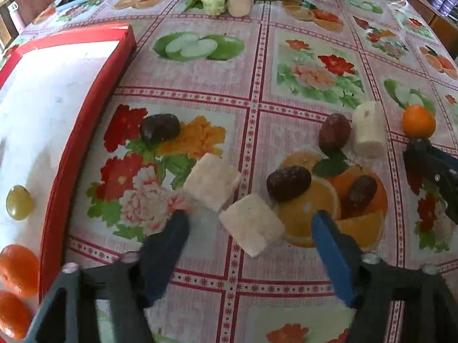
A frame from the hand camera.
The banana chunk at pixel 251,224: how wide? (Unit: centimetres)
Approx. 2.4 centimetres

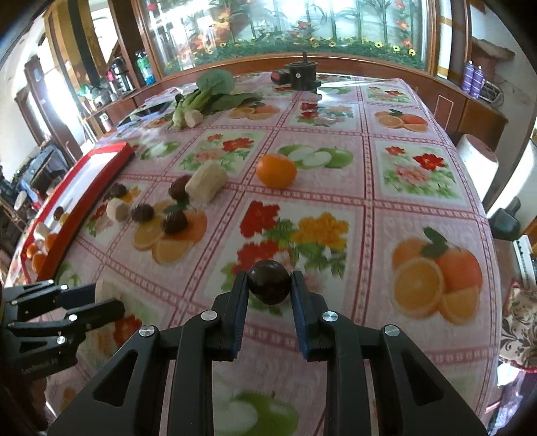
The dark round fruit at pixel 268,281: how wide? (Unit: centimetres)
Approx. 2.7 centimetres

